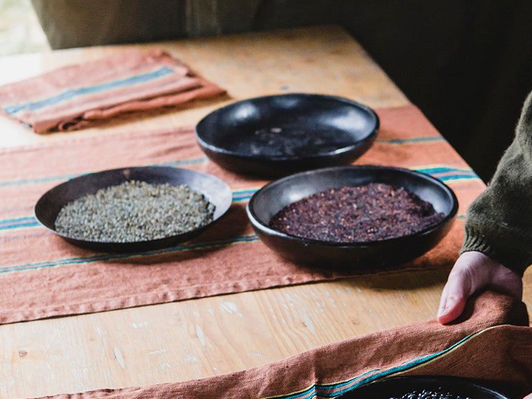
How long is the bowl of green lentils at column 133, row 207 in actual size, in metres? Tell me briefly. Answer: Maybe 0.27 m.
